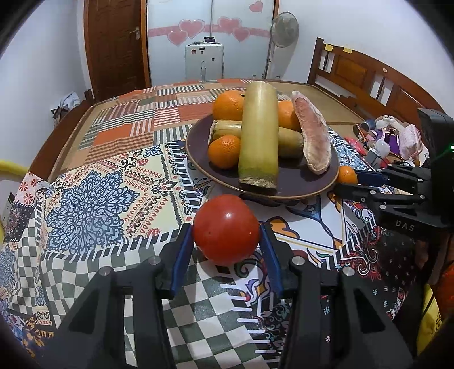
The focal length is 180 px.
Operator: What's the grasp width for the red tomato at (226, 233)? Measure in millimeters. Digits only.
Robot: 42
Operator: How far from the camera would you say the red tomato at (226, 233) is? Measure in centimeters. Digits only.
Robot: 10.1
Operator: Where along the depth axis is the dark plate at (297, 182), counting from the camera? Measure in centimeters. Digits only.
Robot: 17.5
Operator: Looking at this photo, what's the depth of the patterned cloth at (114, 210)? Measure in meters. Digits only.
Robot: 0.157
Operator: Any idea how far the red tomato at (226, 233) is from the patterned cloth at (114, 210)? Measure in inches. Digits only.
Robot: 5.2
